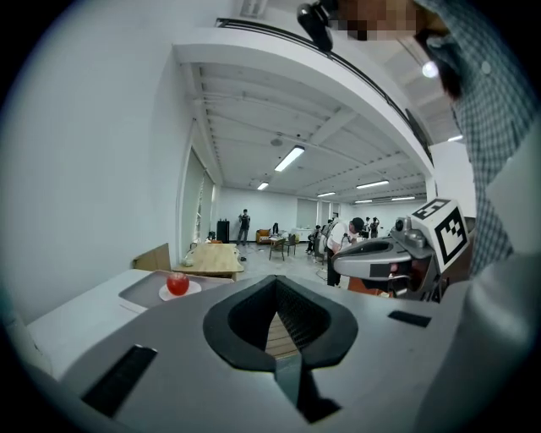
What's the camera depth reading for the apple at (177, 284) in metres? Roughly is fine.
About 0.3 m.

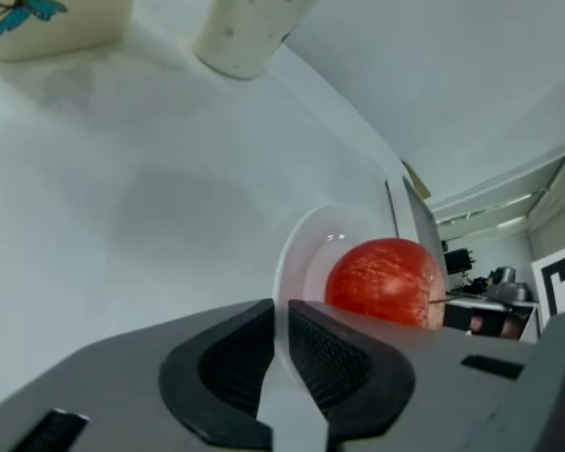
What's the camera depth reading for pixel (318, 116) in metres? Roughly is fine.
About 0.3 m.

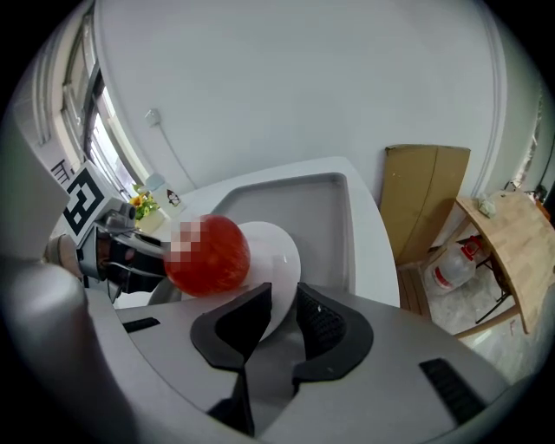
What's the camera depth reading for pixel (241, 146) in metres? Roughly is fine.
About 0.5 m.

